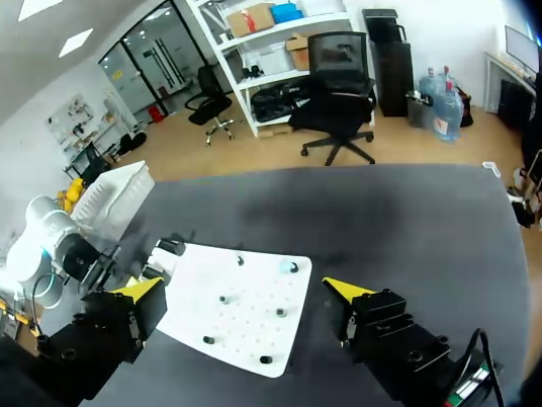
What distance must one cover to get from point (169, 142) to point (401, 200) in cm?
323.7

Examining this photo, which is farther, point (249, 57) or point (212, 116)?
point (212, 116)

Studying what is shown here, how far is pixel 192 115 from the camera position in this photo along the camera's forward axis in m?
2.11

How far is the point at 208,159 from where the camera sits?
2099mm

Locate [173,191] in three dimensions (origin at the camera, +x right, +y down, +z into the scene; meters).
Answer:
(-0.245, -0.030, 0.502)

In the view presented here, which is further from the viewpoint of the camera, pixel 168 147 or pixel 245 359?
pixel 168 147

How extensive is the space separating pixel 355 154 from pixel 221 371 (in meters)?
1.56

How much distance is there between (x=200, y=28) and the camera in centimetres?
256.9

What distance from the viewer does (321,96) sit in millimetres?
1433

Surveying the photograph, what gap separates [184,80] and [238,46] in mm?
2280

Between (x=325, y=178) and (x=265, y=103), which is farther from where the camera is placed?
(x=265, y=103)

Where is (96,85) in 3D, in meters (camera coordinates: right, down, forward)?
(-3.647, -2.607, 2.910)

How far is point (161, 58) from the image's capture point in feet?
9.79

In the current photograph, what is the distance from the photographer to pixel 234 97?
310.9cm

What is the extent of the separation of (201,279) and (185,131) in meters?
3.15

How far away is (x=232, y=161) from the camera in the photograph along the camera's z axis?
192.5 cm

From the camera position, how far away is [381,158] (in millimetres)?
1371
